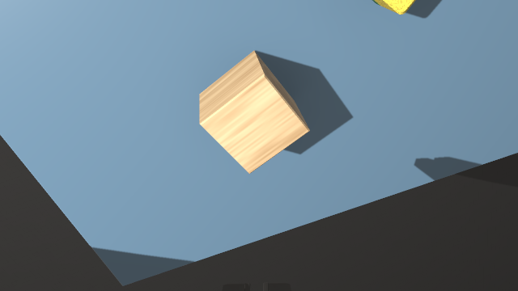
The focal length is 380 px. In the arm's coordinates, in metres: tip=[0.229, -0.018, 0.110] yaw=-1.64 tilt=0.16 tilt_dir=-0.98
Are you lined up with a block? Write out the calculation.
Block: at (251, 113)
Where the gripper would land: (233, 136)
Error right in the image ~ 0.011 m
Error up in the image ~ 0.014 m
Image right, in the arm's axes = (cos(yaw), sin(yaw)) = (cos(-1.64), sin(-1.64)) = (-0.069, -0.998)
Image up, in the arm's axes = (-sin(yaw), cos(yaw)) = (0.998, -0.069)
Move = error right * image right + error up * image up = 0.011 * (-0.069, -0.998) + 0.014 * (0.998, -0.069) = (0.013, -0.012) m
Target = tip + move = (0.229, -0.018) + (0.013, -0.012) = (0.242, -0.030) m
Distance to move = sqrt(0.013**2 + (-0.012)**2) = 0.018 m
Lined up (within 0.02 m)? 0.018 < 0.02, so yes
